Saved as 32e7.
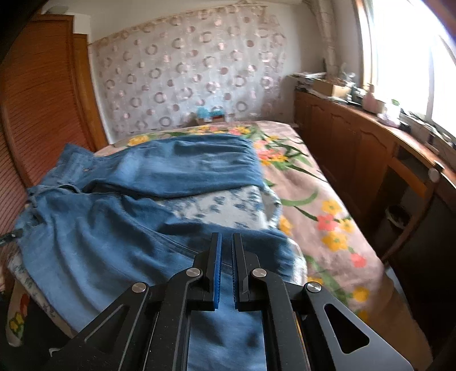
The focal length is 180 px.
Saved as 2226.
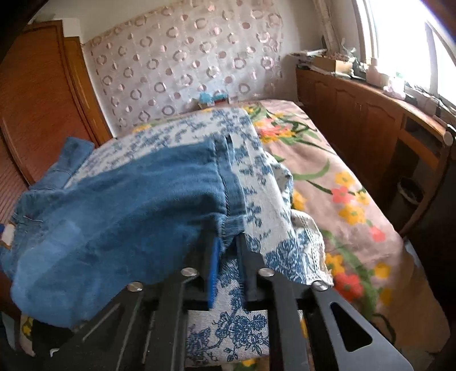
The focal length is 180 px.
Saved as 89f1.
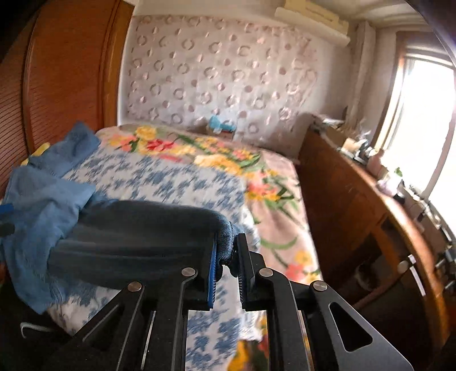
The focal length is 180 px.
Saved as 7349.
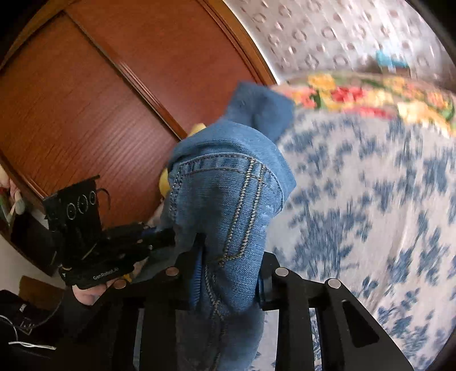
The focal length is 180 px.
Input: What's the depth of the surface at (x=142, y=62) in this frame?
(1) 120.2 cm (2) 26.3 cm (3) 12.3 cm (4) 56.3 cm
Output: (4)
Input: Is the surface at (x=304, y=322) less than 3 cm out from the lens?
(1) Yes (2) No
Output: (2)
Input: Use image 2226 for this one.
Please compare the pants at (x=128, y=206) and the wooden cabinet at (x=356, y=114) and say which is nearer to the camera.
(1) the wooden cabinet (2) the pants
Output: (2)
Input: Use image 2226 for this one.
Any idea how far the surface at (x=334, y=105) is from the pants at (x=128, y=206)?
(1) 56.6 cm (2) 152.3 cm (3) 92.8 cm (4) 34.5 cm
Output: (2)
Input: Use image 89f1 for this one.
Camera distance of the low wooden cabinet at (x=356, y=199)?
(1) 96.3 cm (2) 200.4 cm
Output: (1)
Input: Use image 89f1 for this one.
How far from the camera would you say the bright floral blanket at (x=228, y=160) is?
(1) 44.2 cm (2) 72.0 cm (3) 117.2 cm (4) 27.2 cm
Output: (3)
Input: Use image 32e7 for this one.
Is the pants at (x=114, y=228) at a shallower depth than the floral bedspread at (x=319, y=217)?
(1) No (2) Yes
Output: (2)
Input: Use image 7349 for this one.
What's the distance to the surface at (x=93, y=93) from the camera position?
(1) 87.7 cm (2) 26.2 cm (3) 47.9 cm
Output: (3)
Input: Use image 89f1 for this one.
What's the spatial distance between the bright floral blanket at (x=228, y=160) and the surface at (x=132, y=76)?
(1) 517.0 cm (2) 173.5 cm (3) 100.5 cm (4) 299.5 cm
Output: (2)
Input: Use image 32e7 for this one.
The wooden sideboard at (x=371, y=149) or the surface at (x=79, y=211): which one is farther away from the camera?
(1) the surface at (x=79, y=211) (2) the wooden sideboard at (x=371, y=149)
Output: (2)
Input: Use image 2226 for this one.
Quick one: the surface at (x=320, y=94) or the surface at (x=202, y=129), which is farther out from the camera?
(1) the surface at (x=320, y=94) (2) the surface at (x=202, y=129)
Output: (1)
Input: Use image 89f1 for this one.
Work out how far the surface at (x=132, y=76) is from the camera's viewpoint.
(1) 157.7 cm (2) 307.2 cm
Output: (1)
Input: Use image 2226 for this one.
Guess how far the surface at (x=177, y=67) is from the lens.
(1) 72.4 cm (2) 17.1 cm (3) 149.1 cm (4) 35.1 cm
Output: (3)
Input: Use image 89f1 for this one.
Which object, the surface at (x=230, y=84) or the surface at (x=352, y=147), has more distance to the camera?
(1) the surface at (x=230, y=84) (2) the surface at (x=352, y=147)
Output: (1)
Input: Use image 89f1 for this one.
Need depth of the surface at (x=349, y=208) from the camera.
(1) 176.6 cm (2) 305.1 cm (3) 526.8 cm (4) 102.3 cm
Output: (4)
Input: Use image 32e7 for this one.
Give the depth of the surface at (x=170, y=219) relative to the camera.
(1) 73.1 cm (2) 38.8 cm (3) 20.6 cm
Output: (3)
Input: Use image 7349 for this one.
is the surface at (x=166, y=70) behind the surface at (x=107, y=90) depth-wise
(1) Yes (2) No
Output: (1)
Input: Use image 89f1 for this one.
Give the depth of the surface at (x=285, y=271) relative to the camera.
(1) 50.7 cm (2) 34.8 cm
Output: (1)
